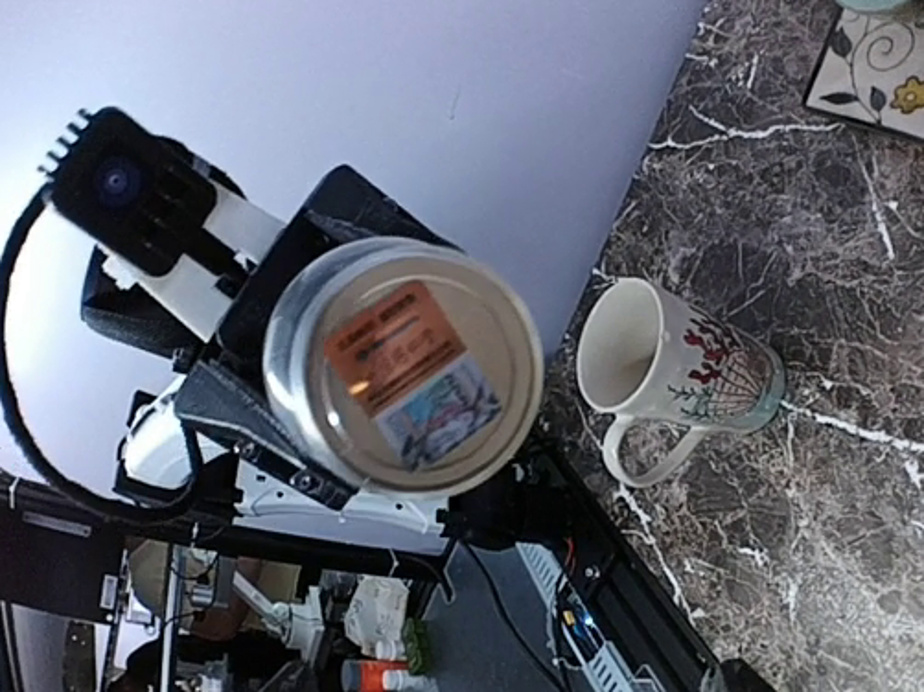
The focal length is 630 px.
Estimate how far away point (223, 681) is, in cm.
294.2
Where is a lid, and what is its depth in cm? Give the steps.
Pixel: (422, 380)
Edges: (409, 491), (427, 245)
Size in pixels = √((427 - 409)² + (491 - 245)²) = 247 px
Actual size ≈ 3.7 cm
Depth = focal length × actual size / size in pixels = 630 × 3.7 / 247 = 9.4 cm
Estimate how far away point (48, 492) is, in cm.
64.3
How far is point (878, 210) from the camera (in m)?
0.40
